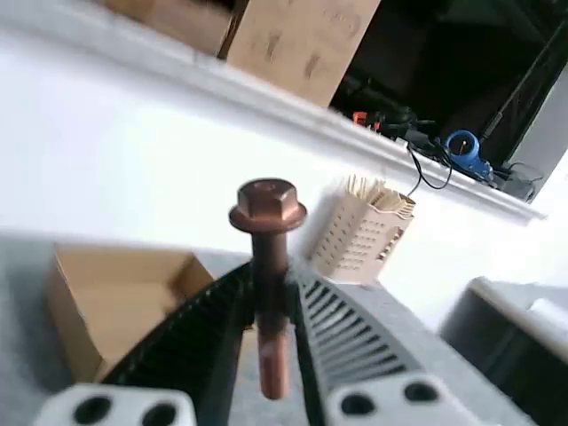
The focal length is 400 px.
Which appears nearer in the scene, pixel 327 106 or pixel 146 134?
pixel 146 134

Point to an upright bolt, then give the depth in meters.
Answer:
[268,257], 0.116 meters

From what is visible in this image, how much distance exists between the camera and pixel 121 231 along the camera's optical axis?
1.745 ft

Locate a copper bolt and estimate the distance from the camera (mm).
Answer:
[268,209], 108 mm

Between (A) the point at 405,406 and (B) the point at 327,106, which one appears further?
(B) the point at 327,106

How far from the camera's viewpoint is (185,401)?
0.07 metres

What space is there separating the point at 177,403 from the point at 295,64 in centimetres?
58.3

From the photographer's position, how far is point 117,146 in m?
0.48

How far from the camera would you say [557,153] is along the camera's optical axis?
1.11 metres

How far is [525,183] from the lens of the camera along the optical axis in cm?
113.2

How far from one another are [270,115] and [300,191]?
149mm

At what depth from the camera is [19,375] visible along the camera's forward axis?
1.011 ft

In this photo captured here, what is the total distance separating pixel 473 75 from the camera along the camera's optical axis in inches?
43.49

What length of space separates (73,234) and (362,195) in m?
0.48

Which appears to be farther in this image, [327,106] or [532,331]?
[532,331]

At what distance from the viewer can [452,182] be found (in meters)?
0.86

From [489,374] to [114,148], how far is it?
1.13 metres

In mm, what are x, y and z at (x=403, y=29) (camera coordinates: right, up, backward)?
(281, 433, -947)

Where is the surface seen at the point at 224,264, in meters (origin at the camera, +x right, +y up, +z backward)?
(-0.094, -0.079, -0.626)
